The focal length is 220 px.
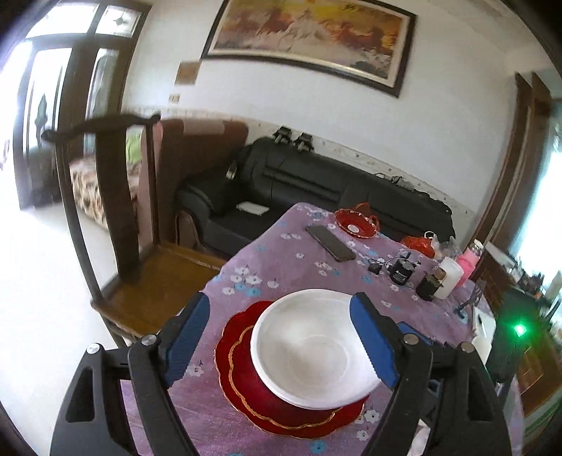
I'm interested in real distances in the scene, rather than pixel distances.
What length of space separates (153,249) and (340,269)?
27.64 inches

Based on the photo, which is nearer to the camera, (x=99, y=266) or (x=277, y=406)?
(x=277, y=406)

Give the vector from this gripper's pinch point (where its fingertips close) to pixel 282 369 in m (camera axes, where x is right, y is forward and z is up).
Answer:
(0.003, 0.089, -0.121)

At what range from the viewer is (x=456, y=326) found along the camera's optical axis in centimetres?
40.3

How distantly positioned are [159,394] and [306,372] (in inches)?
8.71

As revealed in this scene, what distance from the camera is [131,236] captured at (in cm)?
59.1

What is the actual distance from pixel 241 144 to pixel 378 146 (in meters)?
1.161

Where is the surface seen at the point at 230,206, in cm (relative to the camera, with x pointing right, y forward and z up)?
(-33.3, 141.0, 20.2)

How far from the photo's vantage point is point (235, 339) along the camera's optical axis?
24.6 cm

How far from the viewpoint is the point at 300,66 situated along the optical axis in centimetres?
140.6

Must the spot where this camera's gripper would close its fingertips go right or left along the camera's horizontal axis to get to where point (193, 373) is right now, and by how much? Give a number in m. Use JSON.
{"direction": "left", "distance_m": 0.105}

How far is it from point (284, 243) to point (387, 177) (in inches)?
58.70

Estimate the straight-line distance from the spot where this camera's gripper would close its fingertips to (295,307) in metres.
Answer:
0.133

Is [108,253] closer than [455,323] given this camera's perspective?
No

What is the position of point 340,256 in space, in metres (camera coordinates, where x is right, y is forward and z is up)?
(0.158, 0.549, -0.053)

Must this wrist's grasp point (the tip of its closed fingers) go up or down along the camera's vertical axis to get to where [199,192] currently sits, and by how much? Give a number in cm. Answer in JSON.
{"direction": "up", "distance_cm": 30.6}

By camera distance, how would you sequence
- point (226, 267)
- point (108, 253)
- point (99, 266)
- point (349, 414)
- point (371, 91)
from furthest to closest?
1. point (371, 91)
2. point (108, 253)
3. point (99, 266)
4. point (226, 267)
5. point (349, 414)

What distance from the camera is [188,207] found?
1289 millimetres

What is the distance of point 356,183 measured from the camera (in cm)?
151.6

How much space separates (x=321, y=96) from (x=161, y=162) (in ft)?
4.399

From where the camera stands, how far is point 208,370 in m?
0.219

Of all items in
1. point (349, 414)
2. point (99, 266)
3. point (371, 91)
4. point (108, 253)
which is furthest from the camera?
point (371, 91)

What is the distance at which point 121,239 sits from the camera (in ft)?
1.806

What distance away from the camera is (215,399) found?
19.0 cm

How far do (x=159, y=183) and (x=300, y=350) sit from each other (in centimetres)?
121.3

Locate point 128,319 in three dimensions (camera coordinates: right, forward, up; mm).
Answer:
(-442, 481, -241)

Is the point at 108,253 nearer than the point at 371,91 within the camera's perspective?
Yes
